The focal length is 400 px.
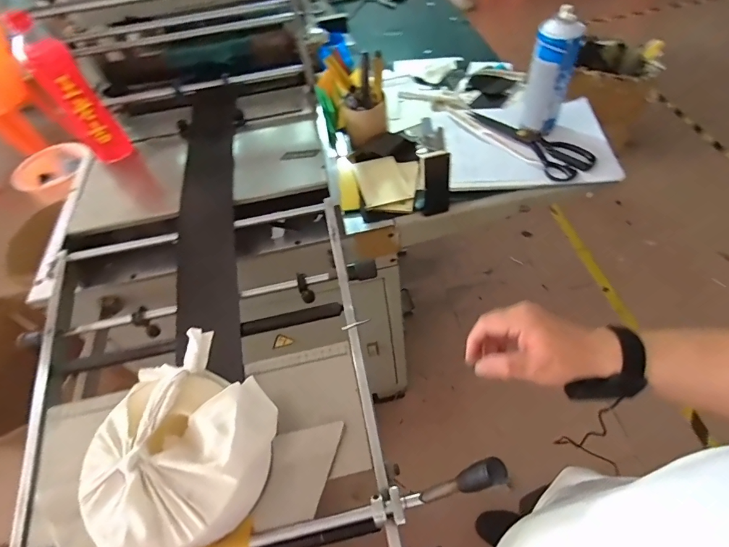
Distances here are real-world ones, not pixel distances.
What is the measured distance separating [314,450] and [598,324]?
57.42 inches

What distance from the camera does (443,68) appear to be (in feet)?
2.86

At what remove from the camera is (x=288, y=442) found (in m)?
0.47

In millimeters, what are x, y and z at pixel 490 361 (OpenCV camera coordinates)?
(129, 89, 403)

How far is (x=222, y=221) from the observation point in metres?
0.60

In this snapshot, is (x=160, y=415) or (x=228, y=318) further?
(x=228, y=318)

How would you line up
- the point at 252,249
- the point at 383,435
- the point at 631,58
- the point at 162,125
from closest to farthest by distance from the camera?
the point at 252,249 → the point at 162,125 → the point at 383,435 → the point at 631,58

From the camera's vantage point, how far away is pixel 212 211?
1.999 feet

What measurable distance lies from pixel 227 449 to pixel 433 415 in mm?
1189

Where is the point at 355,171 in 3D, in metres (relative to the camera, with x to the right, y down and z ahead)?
(-0.015, -0.179, 0.693)

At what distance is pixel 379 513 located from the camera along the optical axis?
39.8 cm

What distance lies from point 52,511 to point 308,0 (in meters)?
1.15

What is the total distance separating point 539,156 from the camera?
67.2cm

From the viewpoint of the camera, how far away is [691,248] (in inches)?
62.04

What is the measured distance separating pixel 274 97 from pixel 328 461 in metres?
0.63

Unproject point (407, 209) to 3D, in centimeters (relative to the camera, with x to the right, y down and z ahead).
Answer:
(7.2, -10.8, 65.8)

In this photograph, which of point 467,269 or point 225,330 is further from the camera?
point 467,269

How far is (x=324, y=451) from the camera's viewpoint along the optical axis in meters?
0.46

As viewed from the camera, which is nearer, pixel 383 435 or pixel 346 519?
pixel 346 519

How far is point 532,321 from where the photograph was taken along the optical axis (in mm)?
400

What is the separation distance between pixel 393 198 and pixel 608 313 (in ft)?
4.24

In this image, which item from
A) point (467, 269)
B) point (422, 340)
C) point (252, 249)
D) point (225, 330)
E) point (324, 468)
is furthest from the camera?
point (467, 269)

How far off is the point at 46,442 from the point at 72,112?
0.47 m
